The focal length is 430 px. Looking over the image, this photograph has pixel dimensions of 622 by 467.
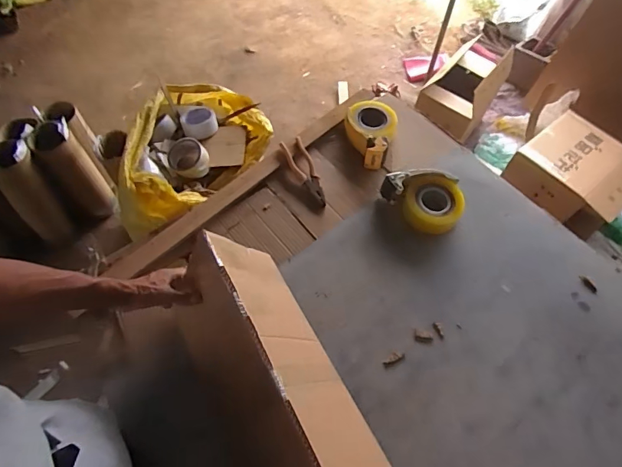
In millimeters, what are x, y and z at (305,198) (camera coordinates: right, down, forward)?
(-11, -80, 975)

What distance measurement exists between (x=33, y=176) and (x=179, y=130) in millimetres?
696

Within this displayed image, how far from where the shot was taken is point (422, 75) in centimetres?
234.6

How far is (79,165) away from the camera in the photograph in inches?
61.35

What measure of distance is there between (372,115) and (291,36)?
171.5 cm

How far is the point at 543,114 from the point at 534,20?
70.0cm

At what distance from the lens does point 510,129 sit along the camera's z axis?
214.8 centimetres

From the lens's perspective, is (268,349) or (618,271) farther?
(618,271)

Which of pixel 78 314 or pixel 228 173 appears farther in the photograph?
pixel 228 173

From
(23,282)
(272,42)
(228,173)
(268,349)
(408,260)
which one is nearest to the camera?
(23,282)

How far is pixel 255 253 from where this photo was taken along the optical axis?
0.819m

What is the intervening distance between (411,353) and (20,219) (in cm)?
140.5

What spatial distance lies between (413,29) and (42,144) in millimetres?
2080

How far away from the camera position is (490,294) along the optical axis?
877 millimetres

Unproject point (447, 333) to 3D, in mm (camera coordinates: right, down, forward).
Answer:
(259, 190, 822)

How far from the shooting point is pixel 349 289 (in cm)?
86.5

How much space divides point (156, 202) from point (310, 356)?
49.5cm

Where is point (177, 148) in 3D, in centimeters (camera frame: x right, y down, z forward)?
(-33.1, -21.0, 107.6)

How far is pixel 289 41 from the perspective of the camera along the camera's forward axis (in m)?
2.558

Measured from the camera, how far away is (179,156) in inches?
42.66

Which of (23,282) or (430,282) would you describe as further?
(430,282)

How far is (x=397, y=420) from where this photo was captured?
0.740m

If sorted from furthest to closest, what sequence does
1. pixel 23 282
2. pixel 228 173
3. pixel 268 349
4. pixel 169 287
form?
pixel 228 173, pixel 169 287, pixel 268 349, pixel 23 282
